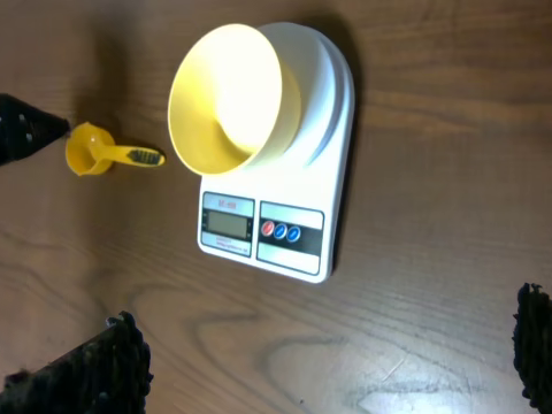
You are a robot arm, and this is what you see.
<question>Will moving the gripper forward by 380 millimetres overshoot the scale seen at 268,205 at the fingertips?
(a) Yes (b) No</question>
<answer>a</answer>
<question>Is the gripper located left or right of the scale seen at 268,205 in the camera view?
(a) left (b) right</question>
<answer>b</answer>
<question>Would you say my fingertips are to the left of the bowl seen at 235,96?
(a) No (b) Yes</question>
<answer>a</answer>
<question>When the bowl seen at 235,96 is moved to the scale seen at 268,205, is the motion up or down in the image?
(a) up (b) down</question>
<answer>b</answer>
